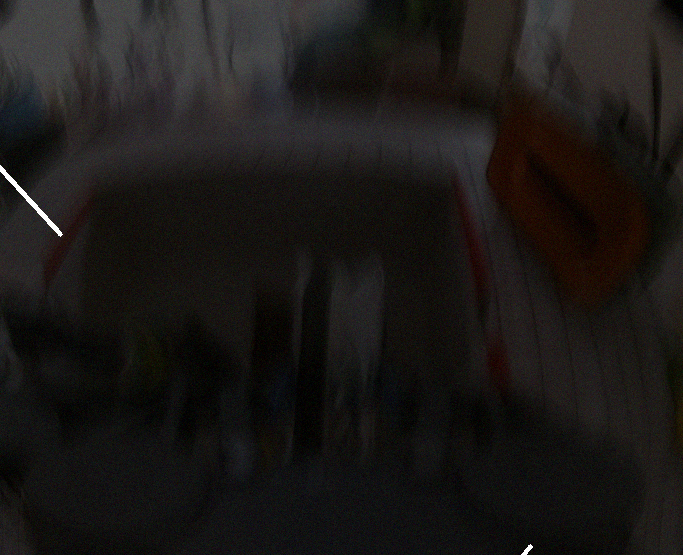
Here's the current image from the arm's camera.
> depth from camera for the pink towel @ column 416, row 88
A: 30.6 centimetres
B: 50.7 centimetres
B: 50.7 centimetres
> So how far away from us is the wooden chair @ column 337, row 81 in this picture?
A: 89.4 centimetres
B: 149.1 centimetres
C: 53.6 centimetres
C: 53.6 centimetres
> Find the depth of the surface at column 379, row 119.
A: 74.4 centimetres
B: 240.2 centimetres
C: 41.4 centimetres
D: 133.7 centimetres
C: 41.4 centimetres
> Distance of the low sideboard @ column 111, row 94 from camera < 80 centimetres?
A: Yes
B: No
B: No
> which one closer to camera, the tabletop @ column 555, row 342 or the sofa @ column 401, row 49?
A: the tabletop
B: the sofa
A: the tabletop
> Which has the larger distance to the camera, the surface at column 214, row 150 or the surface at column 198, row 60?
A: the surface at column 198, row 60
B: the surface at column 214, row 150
A: the surface at column 198, row 60
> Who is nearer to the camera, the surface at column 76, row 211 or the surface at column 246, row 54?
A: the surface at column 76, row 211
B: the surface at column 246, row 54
A: the surface at column 76, row 211
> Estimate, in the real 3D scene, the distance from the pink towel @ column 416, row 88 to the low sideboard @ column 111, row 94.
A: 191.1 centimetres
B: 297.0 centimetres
B: 297.0 centimetres
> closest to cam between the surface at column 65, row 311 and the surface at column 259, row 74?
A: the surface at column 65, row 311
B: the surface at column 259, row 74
A: the surface at column 65, row 311
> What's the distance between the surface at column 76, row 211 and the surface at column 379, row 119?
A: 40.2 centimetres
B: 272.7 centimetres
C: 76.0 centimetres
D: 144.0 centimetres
A: 40.2 centimetres
